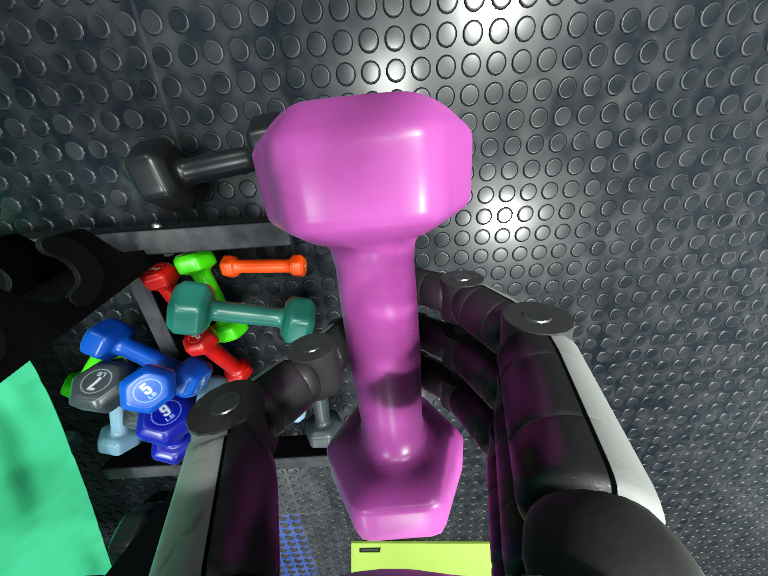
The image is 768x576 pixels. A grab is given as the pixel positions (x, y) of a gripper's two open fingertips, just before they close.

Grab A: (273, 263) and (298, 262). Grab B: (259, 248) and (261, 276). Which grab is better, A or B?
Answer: B

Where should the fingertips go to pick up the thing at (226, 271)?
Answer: [[259, 245], [277, 279]]

